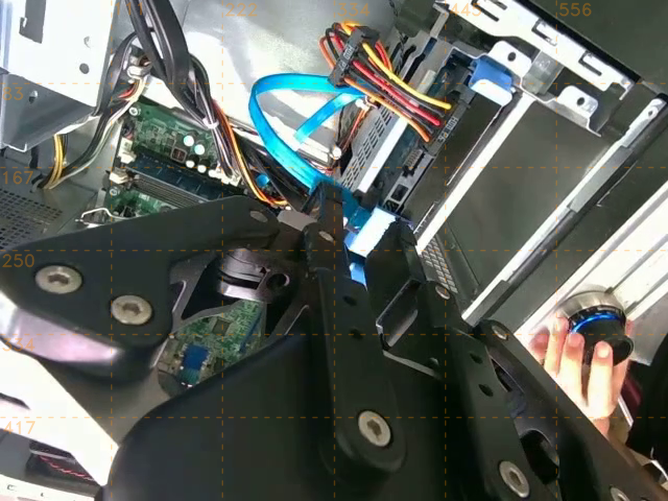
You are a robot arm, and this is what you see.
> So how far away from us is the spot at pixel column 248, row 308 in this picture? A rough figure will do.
41 cm
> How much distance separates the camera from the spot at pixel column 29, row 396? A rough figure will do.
6 cm
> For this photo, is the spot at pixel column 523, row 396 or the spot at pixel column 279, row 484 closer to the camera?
the spot at pixel column 279, row 484
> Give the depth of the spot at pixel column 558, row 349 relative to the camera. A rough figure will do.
42 cm
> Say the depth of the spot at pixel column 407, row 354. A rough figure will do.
11 cm
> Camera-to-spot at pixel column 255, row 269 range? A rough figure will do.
10 cm
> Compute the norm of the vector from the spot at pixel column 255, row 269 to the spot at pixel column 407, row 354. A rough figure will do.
5 cm
